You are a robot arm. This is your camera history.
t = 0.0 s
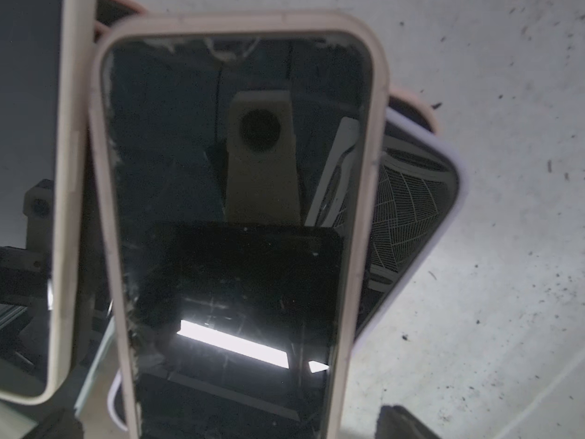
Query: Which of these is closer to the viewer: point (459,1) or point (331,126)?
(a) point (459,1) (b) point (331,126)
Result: (b)
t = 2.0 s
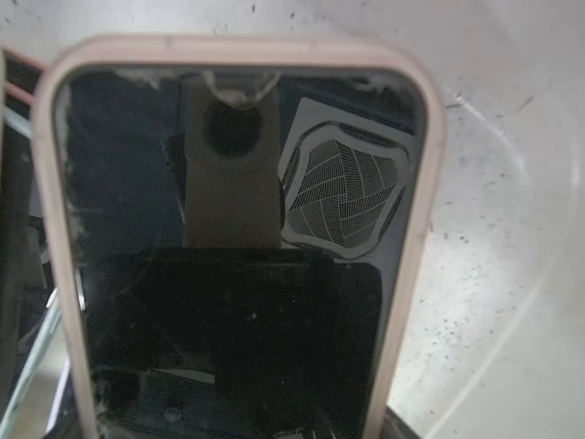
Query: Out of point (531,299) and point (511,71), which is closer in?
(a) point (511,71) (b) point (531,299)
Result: (a)
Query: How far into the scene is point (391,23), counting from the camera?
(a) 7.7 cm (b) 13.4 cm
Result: (b)
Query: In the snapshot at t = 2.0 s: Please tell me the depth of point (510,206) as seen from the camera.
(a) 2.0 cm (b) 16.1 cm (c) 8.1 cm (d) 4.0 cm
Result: (b)
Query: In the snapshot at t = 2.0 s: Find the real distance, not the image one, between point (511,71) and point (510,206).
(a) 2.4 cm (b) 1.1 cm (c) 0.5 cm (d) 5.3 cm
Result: (d)
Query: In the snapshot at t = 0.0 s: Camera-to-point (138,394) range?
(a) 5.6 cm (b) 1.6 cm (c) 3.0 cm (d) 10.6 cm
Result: (d)
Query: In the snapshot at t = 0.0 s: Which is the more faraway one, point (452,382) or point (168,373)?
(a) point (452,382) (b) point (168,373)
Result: (a)
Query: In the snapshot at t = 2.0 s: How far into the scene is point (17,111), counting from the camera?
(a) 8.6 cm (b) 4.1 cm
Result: (a)
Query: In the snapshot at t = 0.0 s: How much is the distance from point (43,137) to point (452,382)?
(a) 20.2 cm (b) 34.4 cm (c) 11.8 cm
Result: (a)
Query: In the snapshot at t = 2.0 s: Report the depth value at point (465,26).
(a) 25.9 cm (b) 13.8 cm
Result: (b)
